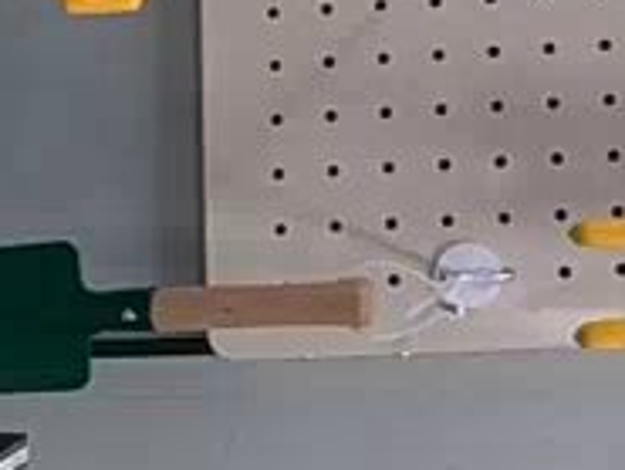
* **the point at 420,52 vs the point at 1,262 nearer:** the point at 1,262
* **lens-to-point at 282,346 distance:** 0.387 m
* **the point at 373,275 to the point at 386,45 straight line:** 0.121 m
